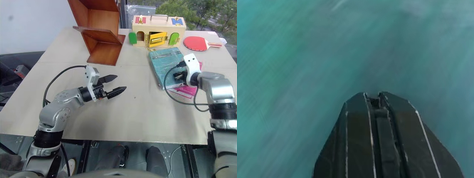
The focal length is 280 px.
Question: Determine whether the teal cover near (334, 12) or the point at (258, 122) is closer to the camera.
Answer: Closer: the point at (258, 122)

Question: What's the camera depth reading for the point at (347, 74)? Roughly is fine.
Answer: That's 11 centimeters.

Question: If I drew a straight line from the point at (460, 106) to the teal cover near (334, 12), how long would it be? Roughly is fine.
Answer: It's about 6 centimeters.

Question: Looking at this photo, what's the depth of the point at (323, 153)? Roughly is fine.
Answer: Around 7 centimeters.

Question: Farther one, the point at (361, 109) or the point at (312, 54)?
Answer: The more distant is the point at (312, 54).

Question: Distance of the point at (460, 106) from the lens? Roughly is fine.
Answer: About 10 centimeters.

